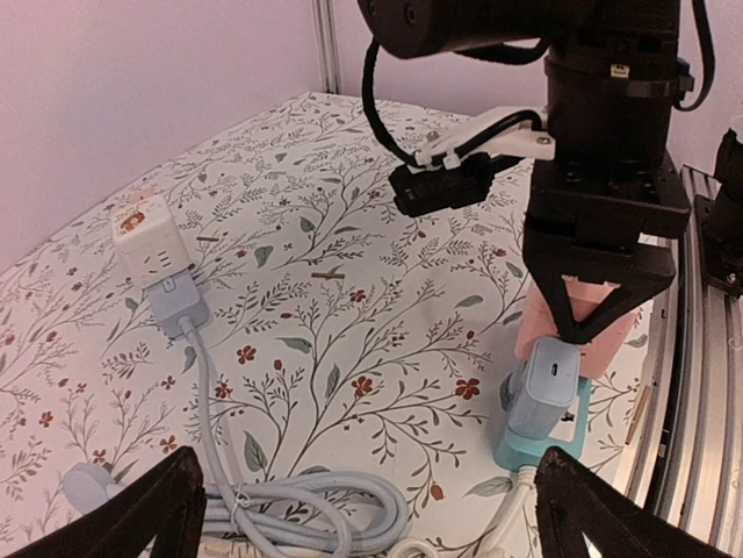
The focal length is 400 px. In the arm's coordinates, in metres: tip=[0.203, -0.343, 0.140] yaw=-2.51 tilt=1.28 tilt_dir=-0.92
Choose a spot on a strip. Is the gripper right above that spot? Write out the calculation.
Strip: pixel (540, 442)
Spot straight below the gripper: (380, 548)
Offset right in the picture ≈ 0.092 m
Offset up in the picture ≈ 0.050 m
Picture right, in the arm's axes = (cos(yaw), sin(yaw)) = (cos(-2.51), sin(-2.51)) = (-0.807, -0.590)
Picture up, in the arm's axes = (-sin(yaw), cos(yaw)) = (0.590, -0.807)
Move = offset right * picture right + offset up * picture up = 0.092 * (-0.807, -0.590) + 0.050 * (0.590, -0.807) = (-0.045, -0.095) m
Target = tip + move = (0.203, -0.343) + (-0.045, -0.095) = (0.158, -0.438) m
Length of the move = sqrt((-0.045)^2 + (-0.095)^2) = 0.105 m
Lined up (within 0.02 m)? 0.105 >= 0.02, so no
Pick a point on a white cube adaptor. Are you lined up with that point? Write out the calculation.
White cube adaptor: pixel (145, 238)
Spot straight below the gripper: (380, 548)
Offset right in the picture ≈ -0.189 m
Offset up in the picture ≈ 0.200 m
Picture right, in the arm's axes = (cos(yaw), sin(yaw)) = (cos(-2.51), sin(-2.51)) = (-0.807, -0.590)
Picture up, in the arm's axes = (-sin(yaw), cos(yaw)) = (0.590, -0.807)
Move = offset right * picture right + offset up * picture up = -0.189 * (-0.807, -0.590) + 0.200 * (0.590, -0.807) = (0.271, -0.050) m
Target = tip + move = (0.203, -0.343) + (0.271, -0.050) = (0.474, -0.393) m
Length of the move = sqrt(0.271^2 + (-0.050)^2) = 0.276 m
Lined up (within 0.02 m)? 0.276 >= 0.02, so no
